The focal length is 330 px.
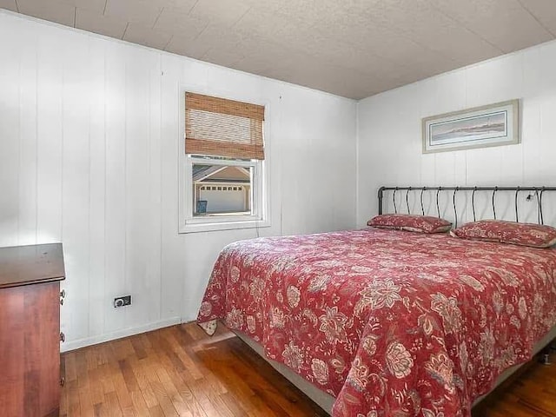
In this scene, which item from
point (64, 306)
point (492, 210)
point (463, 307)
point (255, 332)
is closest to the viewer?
point (463, 307)

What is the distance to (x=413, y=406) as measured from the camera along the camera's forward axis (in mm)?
1140

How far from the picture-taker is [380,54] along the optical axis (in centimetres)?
285

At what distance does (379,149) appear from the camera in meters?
3.99

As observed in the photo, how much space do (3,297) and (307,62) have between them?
277 cm

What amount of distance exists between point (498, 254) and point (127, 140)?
2.76 m

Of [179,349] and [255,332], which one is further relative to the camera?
[179,349]

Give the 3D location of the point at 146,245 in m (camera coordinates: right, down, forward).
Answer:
(-1.09, 0.31, 2.73)

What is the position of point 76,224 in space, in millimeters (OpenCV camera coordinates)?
(-1488, 118, 2426)

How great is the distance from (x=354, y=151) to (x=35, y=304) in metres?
3.65

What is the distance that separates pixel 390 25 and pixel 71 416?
121 inches

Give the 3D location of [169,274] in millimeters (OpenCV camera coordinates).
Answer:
(-938, 576, 2855)

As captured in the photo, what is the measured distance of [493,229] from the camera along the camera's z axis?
257 cm

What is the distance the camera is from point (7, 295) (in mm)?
1382

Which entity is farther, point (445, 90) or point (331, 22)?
point (445, 90)

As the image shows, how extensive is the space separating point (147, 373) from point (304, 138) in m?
2.72

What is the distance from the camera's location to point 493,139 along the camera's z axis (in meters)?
2.97

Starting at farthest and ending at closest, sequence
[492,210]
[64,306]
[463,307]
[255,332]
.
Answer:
[492,210]
[64,306]
[255,332]
[463,307]

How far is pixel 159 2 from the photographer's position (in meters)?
2.07

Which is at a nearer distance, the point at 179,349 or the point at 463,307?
the point at 463,307

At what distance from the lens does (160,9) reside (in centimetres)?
216

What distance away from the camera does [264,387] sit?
1924mm

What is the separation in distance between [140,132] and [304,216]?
192cm
